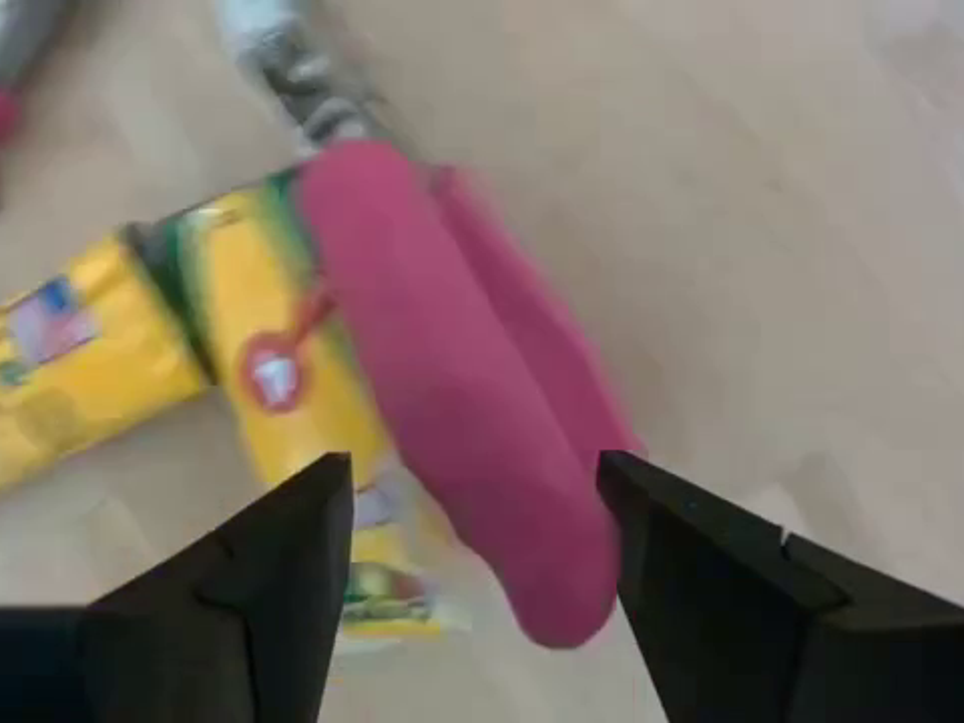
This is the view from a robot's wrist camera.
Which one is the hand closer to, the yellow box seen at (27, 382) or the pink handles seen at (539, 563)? pink handles
